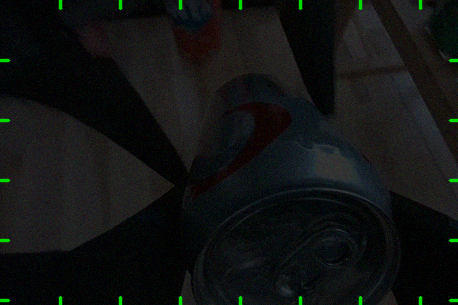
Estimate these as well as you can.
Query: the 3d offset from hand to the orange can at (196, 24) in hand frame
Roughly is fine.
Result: left by 0.09 meters, then up by 0.08 meters, then forward by 0.25 meters
